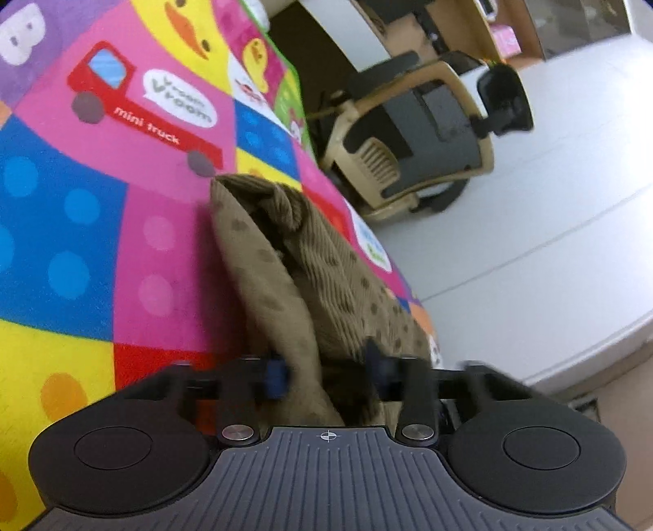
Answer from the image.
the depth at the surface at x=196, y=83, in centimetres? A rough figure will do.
I'd say 26 cm.
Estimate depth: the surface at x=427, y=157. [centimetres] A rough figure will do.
That's 103 cm.
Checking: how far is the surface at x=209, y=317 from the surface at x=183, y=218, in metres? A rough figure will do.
Around 0.07 m, point to point.
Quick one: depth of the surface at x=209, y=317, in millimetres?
Somewhere near 170 mm.
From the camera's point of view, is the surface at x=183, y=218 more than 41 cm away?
No.
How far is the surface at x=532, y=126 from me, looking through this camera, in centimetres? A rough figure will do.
Close to 80 cm.
